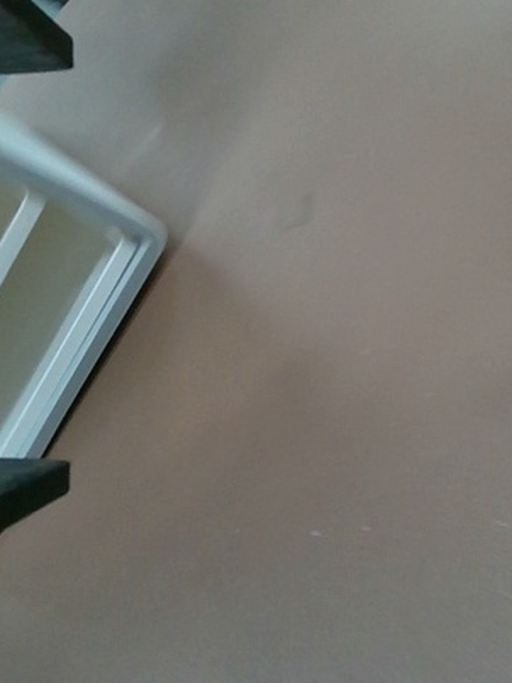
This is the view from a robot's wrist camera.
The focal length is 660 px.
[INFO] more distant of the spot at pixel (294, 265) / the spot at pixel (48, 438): spot at pixel (48, 438)
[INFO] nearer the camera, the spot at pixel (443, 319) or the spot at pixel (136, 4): spot at pixel (443, 319)
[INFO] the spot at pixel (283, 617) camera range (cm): 29.3
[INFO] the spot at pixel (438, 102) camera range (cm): 32.7
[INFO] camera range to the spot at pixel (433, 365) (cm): 28.3
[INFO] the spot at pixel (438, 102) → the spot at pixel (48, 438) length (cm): 32.4
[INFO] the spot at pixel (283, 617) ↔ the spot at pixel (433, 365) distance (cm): 12.8
